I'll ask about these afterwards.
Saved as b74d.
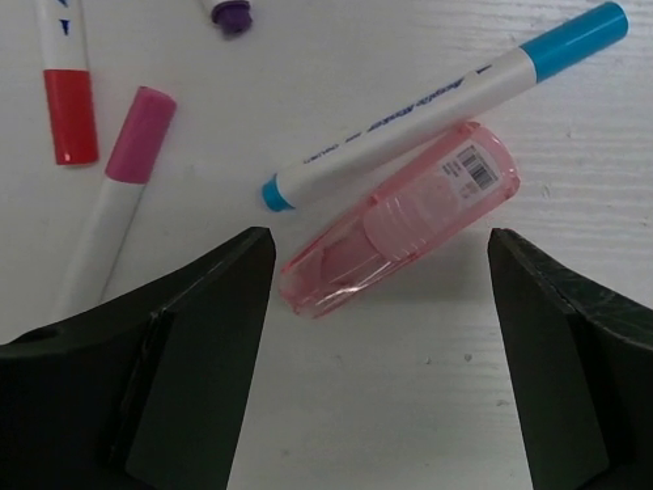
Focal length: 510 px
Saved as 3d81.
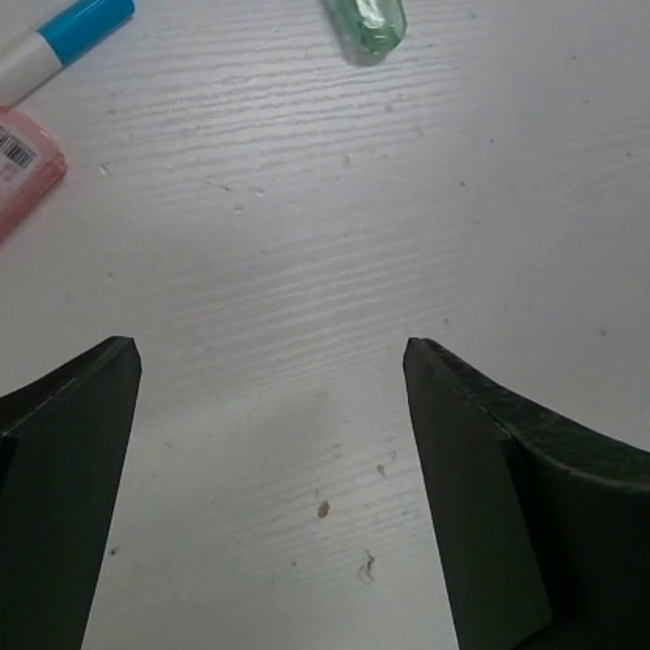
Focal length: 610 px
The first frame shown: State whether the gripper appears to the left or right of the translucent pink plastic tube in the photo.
left
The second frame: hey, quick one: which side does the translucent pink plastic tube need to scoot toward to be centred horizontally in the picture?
right
